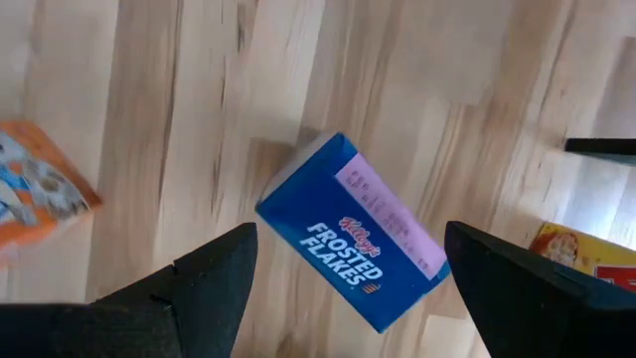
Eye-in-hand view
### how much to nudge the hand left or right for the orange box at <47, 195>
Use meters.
For the orange box at <47, 195>: 0.176 m to the left.

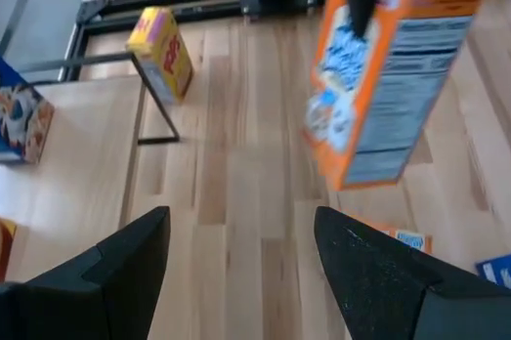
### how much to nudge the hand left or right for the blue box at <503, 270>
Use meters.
For the blue box at <503, 270>: 0.259 m to the right.

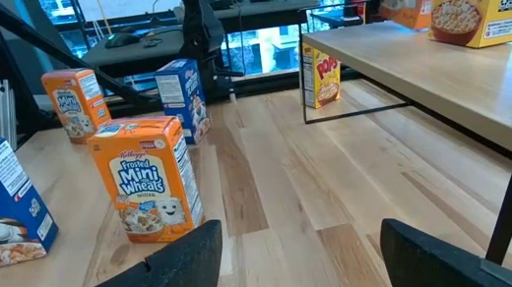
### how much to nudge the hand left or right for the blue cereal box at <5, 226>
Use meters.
For the blue cereal box at <5, 226>: 0.269 m to the left.

